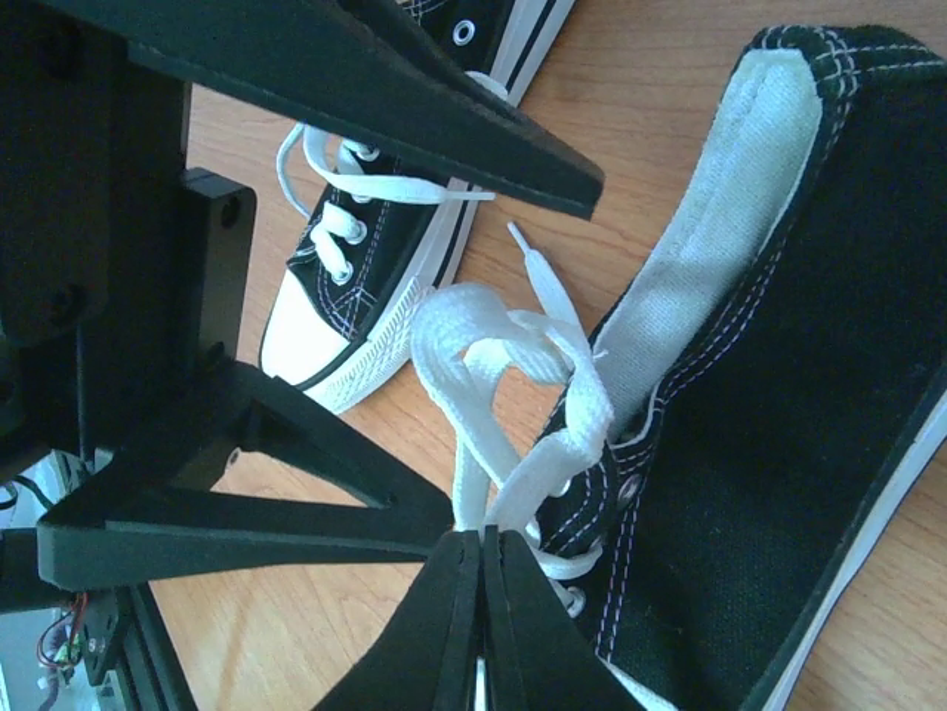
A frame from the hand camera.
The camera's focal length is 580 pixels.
**Sorting items by how far they are from the camera, closest first, does the shoe @ (745, 425) come after the white sole @ (382, 356)? Answer in JSON.**
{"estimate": "no"}

**With image x growing to the right, if the target is the shoe @ (745, 425) and the gripper is at the white sole @ (382, 356), is the error (target x minus gripper x) positive or negative? Answer in JSON.**
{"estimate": "positive"}

**After a quarter turn clockwise of the image, which of the metal eyelet @ (465, 28) or the shoe @ (745, 425) lies closer to the right edge? Answer in JSON.**
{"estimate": "the metal eyelet"}

**If this photo were flipped top-to-bottom, would the shoe @ (745, 425) appear to the right or left of the metal eyelet @ (465, 28)? Answer in JSON.**
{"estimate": "right"}

